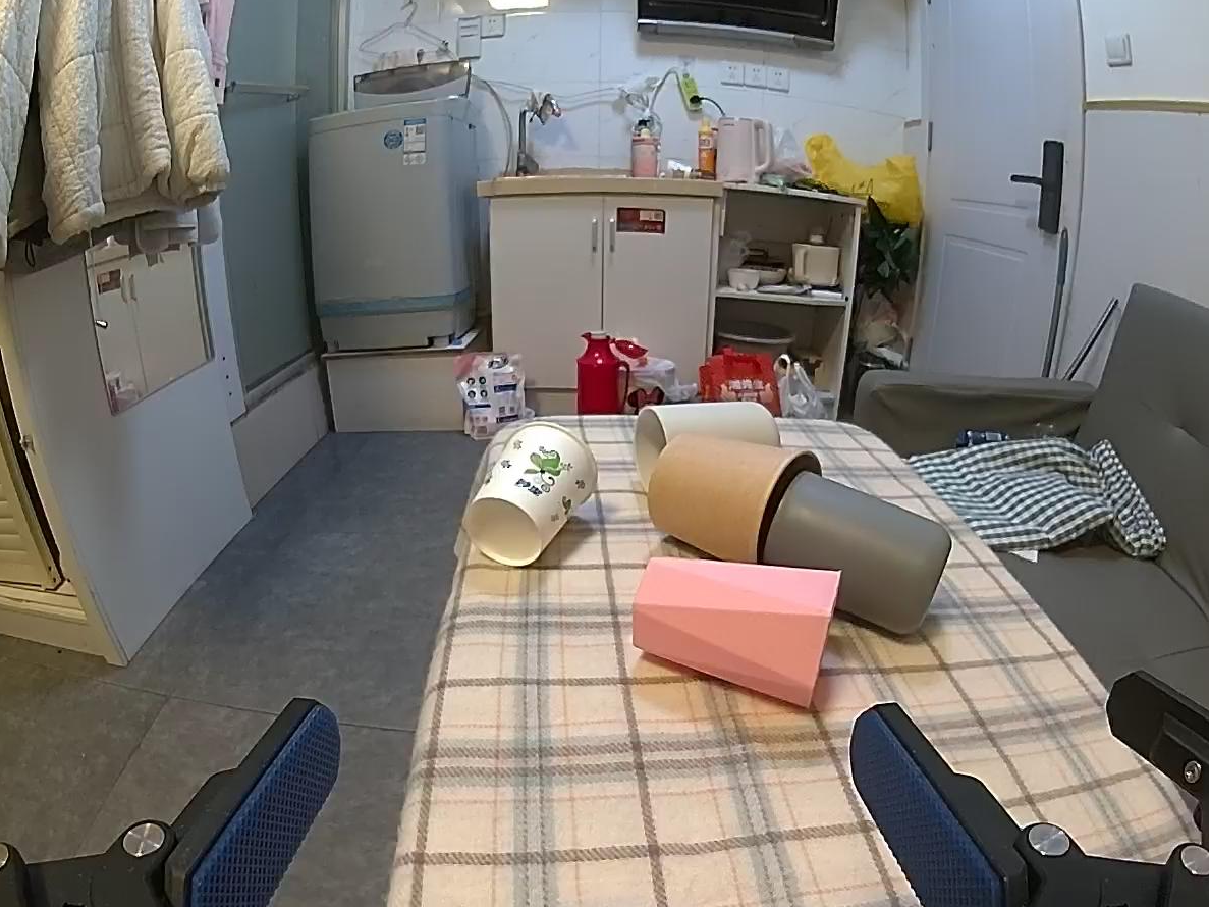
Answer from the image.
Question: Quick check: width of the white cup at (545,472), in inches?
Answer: Approximately 2.3 inches.

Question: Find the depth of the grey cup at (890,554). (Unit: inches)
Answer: Somewhere near 12.2 inches.

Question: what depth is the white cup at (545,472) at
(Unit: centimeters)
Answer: The depth is 39.8 centimeters.

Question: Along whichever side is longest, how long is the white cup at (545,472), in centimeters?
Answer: Around 10.0 centimeters long.

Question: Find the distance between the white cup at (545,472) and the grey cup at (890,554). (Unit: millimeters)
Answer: Roughly 215 millimeters.

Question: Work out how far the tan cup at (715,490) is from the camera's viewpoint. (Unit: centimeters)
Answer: I'd estimate 37.3 centimeters.

